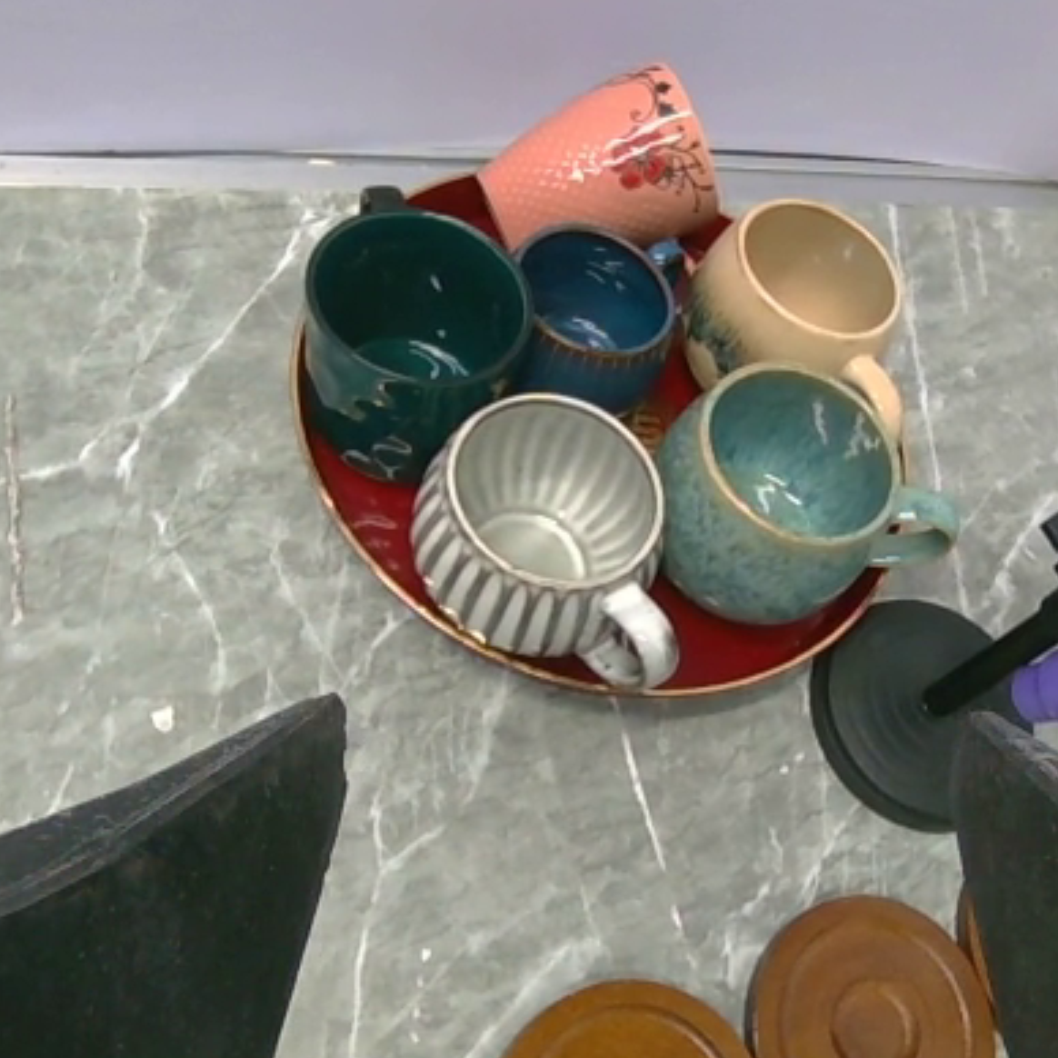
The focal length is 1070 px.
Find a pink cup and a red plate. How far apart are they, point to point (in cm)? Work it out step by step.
Pink cup: at (623, 162), depth ≈ 49.8 cm
Red plate: at (726, 653), depth ≈ 48.7 cm
Gap in the image plane ≈ 23.4 cm
Depth gap = 49.8 − 48.7 = 1.1 cm
Total distance = √(gap in the image plane² + depth gap²) = √(23.4² + 1.1²) = 23.4 cm
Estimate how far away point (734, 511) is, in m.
0.43
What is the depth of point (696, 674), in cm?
47.7
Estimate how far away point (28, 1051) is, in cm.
7.9
